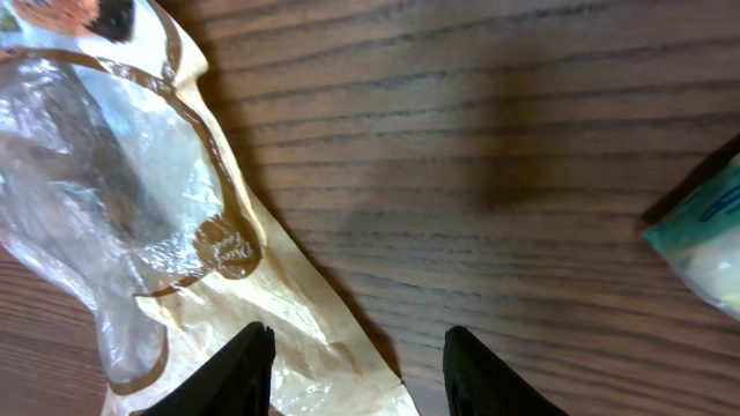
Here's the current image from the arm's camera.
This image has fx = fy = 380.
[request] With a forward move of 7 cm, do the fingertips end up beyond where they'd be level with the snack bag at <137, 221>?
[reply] yep
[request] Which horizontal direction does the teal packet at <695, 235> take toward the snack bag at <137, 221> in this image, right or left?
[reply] left
